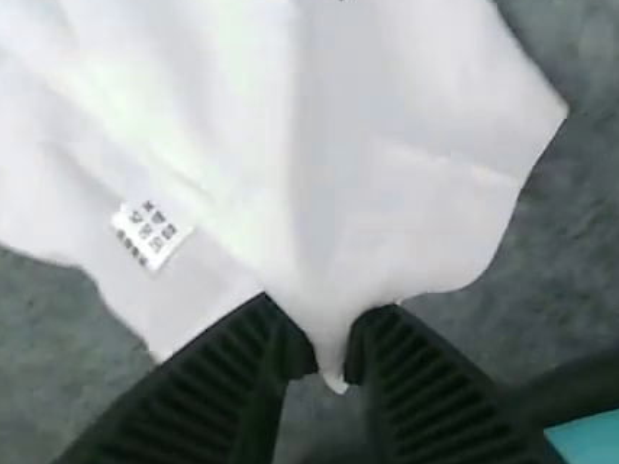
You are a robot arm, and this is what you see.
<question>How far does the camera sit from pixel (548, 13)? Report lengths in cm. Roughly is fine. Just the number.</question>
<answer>20</answer>
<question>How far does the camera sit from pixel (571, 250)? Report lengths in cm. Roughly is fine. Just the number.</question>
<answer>23</answer>
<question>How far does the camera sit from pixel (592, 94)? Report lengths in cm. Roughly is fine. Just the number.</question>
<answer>21</answer>
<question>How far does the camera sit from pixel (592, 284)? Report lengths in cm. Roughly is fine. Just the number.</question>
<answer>24</answer>
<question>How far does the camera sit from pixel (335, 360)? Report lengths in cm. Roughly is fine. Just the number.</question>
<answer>13</answer>
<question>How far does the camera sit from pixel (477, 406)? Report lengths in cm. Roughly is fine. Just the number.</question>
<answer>10</answer>
